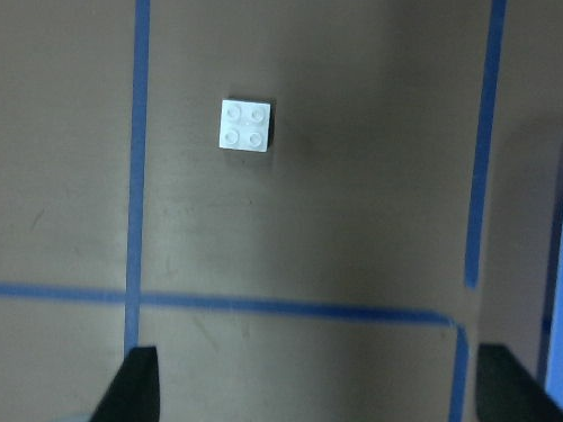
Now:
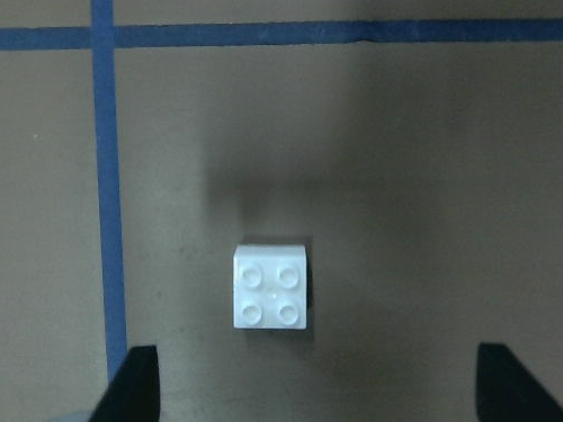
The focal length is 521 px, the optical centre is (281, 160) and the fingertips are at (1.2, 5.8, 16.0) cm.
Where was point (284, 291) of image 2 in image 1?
[254, 124]
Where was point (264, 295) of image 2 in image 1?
[240, 126]
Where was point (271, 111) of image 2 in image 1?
[255, 6]
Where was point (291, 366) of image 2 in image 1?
[254, 184]
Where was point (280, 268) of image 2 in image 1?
[253, 109]
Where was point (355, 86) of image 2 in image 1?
out of view
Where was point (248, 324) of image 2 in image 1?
[228, 145]
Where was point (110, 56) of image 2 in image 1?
out of view
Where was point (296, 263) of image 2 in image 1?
[263, 107]
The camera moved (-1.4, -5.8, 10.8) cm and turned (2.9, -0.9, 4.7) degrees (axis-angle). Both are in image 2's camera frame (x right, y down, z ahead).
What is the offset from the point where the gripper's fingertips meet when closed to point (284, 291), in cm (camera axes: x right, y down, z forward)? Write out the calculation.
In image 1: (254, 124)
Lens distortion: small
Without the rotation = (254, 124) rotated by (-2.9, 0.9, -4.7) degrees = (260, 152)
Parallax in y = 152 - 291 = -139 px
Pixels from centre = 152 - 160 = -8 px
Depth = (focal length * move down - pixels from centre * move ahead) / parallax = (521 * (-5.8) - (-8) * 10.8) / (-139) = (-3021.8 - (-86.4)) / (-139) = -2935.4 / (-139) = 21.1 cm
Right of the camera = (x - centre x) * depth / focal length = (284 - 281) * 21.1 / 521 = 0.1 cm
Down from the camera = (y - centre y) * depth / focal length = (291 - 160) * 21.1 / 521 = 5.3 cm
Offset = (right, down, depth) - fingertips = (0.1, 5.3, 21.1) - (1.2, 5.8, 16.0) = (-1.1, -0.5, 5.1) cm
Between the fingers? no
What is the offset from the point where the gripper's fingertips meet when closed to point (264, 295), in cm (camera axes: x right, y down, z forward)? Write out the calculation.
In image 1: (240, 126)
Lens distortion: small
Without the rotation = (240, 126) rotated by (-2.9, 0.9, -4.7) degrees = (247, 156)
Parallax in y = 156 - 295 = -139 px
Pixels from centre = 156 - 160 = -4 px
Depth = (focal length * move down - pixels from centre * move ahead) / parallax = (521 * (-5.8) - (-4) * 10.8) / (-139) = (-3021.8 - (-43.2)) / (-139) = -2978.6 / (-139) = 21.4 cm
Right of the camera = (x - centre x) * depth / focal length = (264 - 281) * 21.4 / 521 = -0.7 cm
Down from the camera = (y - centre y) * depth / focal length = (295 - 160) * 21.4 / 521 = 5.5 cm
Offset = (right, down, depth) - fingertips = (-0.7, 5.5, 21.4) - (1.2, 5.8, 16.0) = (-1.9, -0.3, 5.4) cm
Between the fingers? no
